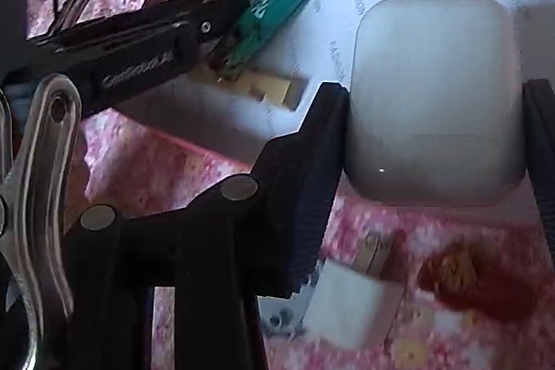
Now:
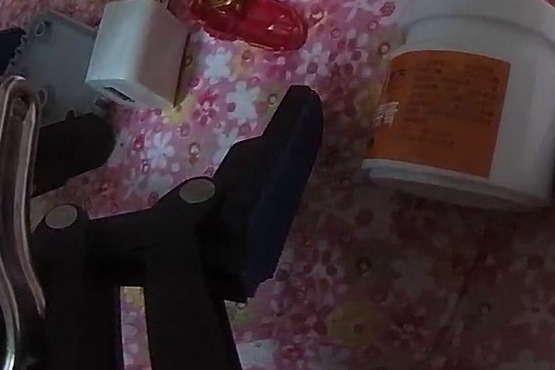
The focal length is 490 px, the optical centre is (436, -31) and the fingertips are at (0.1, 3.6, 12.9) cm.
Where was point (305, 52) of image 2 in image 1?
[536, 319]
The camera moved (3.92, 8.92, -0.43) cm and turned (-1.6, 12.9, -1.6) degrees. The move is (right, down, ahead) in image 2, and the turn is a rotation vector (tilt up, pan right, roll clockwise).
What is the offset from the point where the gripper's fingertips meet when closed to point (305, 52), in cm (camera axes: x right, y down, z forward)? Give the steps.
Match in image 1: (536, 319)
Lens distortion: too large to triangulate
Estimated depth ≈ 14.2 cm
Right of the camera = (x − centre x) × depth / focal length = (305 − 436) × 14.2 / 490 = -3.8 cm
Down from the camera = (y − centre y) × depth / focal length = (52 − (-31)) × 14.2 / 490 = 2.4 cm
Offset = (right, down, depth) − fingertips = (-3.8, 2.4, 14.2) − (0.1, 3.6, 12.9) = (-3.9, -1.2, 1.3) cm
Is that point where the fingertips would close? no
